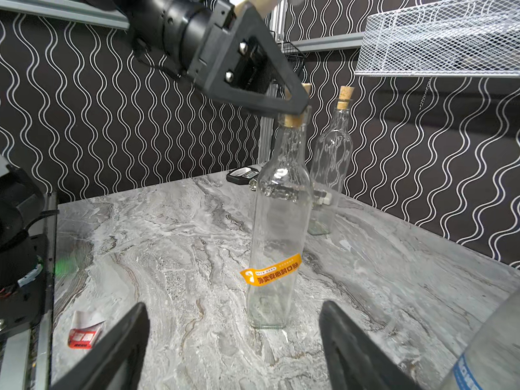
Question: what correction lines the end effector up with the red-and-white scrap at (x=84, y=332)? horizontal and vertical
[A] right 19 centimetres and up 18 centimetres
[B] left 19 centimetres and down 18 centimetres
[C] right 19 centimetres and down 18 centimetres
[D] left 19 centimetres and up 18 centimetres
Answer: B

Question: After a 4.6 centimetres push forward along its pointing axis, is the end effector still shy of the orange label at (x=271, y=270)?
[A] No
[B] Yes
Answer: B

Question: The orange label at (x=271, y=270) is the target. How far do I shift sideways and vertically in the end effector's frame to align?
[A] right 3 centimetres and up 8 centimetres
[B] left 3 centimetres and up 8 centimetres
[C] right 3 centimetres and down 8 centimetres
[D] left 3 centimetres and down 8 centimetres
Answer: C

